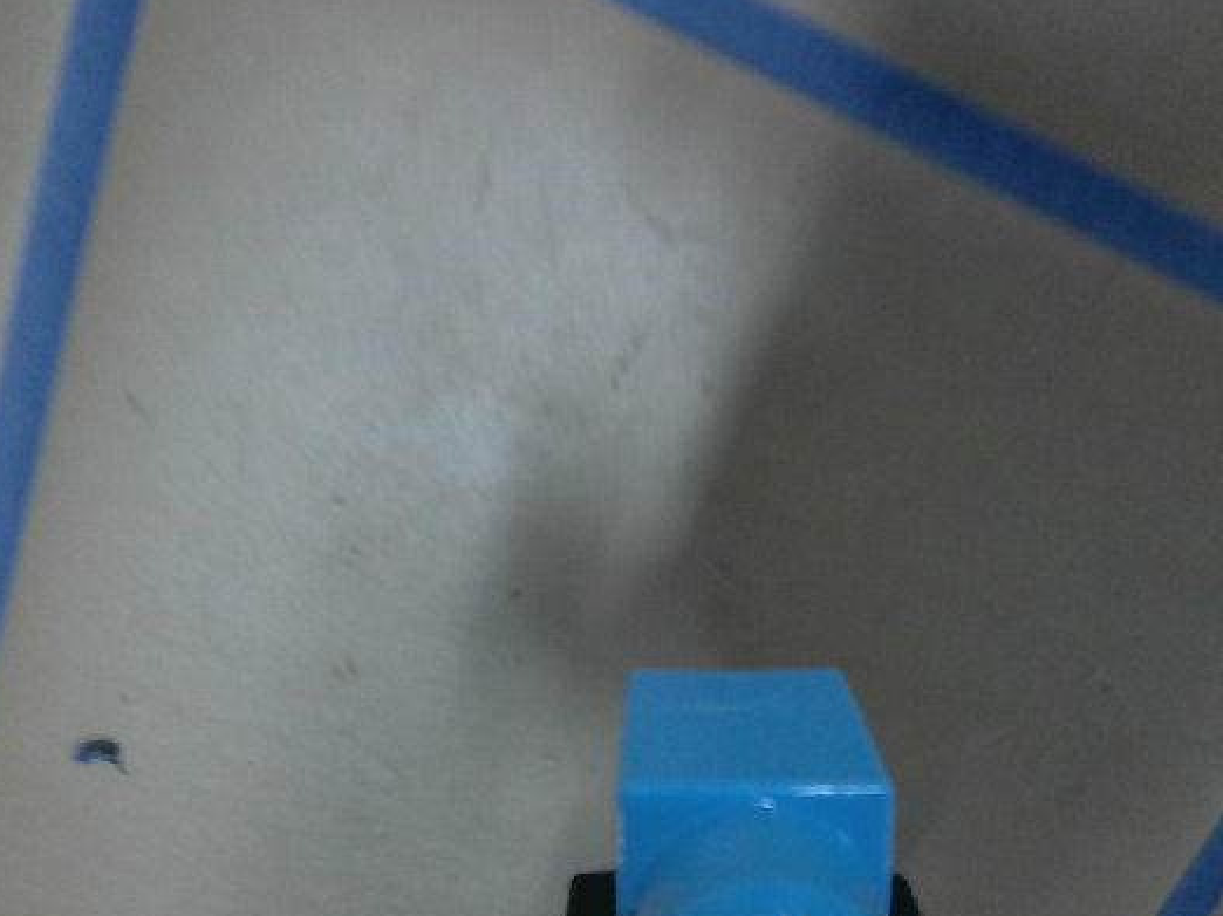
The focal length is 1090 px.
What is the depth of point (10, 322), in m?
0.187
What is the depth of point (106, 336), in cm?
18.8
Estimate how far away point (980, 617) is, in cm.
20.2
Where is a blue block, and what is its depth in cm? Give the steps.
Location: (757, 797)
Opposite edges: (619, 888), (888, 884)
Apparent span = √((888 - 619)² + (888 - 884)²) = 269 px
Physical span ≈ 3.3 cm
Distance = focal length · physical span / apparent span = 1090 · 3.3 / 269 = 13.4 cm
